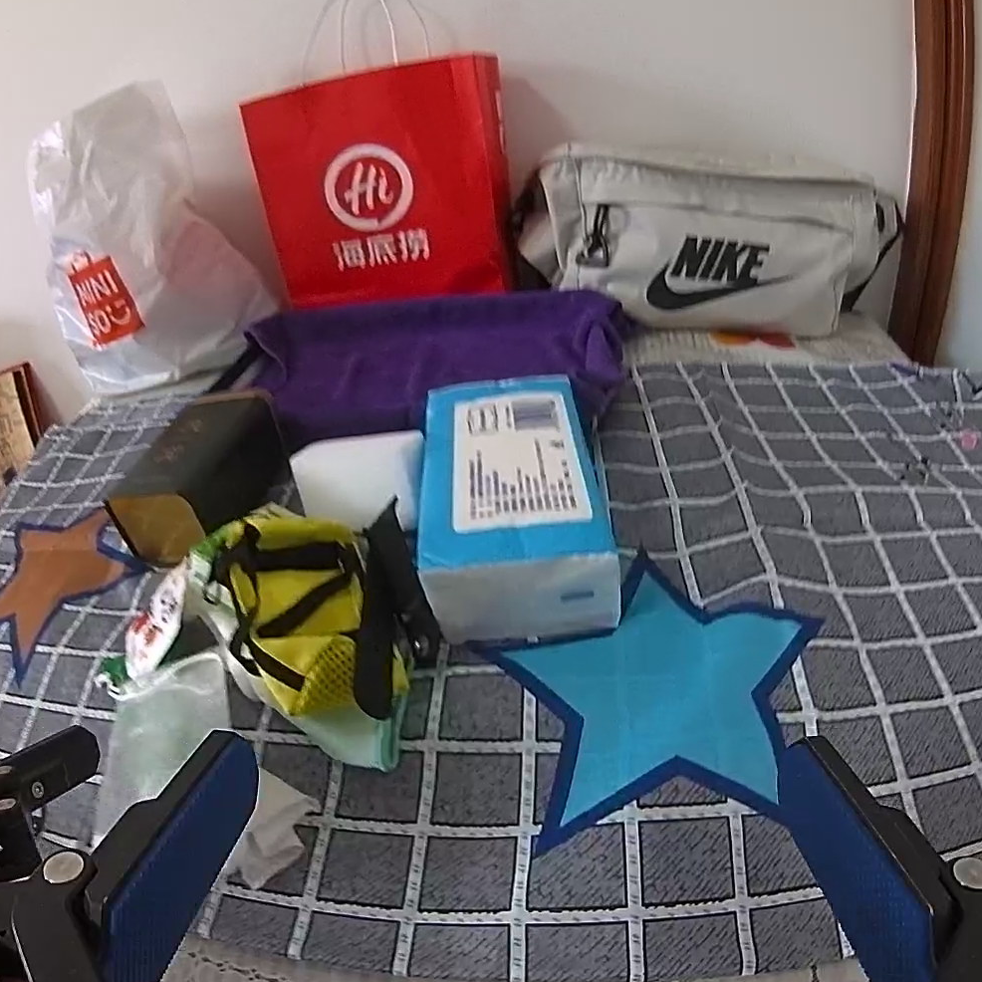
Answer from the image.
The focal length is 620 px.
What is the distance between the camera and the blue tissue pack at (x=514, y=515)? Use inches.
11.0 in.
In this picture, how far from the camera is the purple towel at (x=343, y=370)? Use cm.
51.9 cm.
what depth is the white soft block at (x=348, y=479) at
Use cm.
33.3 cm.
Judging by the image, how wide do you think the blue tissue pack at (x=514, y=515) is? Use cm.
8.8 cm.
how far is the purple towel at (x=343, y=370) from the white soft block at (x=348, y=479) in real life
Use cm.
23.3 cm.
